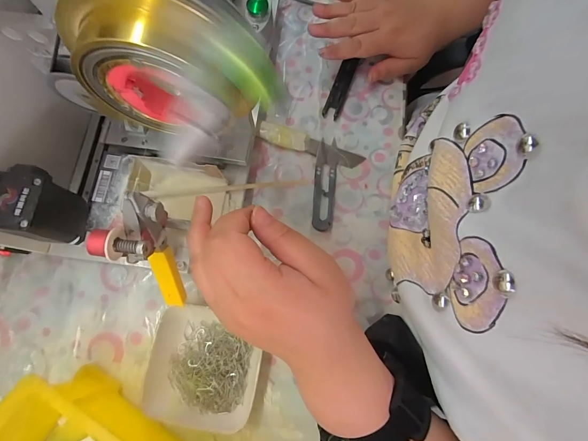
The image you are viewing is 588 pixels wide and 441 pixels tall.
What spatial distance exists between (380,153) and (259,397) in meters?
0.27

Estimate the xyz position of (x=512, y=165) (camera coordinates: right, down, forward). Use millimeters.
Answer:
(140, -36, 208)

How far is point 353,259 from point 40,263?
1.032ft

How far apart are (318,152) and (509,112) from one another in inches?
7.12

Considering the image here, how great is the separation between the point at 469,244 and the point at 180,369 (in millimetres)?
261

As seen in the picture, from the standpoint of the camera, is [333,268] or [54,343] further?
[54,343]

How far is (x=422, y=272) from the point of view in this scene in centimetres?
25.6

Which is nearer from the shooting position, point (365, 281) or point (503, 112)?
point (503, 112)

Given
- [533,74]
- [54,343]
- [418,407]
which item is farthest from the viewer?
[54,343]

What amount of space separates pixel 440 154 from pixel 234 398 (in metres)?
0.27

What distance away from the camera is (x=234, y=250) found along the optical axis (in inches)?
6.83

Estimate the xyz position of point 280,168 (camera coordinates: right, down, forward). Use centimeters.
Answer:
(-1.5, -5.7, 35.2)

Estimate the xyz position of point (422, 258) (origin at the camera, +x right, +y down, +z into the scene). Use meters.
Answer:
(0.105, 0.031, 0.265)

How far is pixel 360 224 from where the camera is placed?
0.34m

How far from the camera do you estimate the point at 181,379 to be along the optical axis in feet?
0.96

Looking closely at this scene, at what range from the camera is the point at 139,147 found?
0.31 meters

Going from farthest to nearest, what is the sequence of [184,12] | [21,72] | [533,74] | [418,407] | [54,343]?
[54,343]
[21,72]
[418,407]
[533,74]
[184,12]

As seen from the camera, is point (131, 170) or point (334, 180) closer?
point (131, 170)

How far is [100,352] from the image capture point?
30.5 centimetres

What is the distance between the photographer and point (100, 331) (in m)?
0.31

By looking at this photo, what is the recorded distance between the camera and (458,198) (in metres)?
0.23

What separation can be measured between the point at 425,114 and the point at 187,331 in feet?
1.06

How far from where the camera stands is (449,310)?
0.715 ft
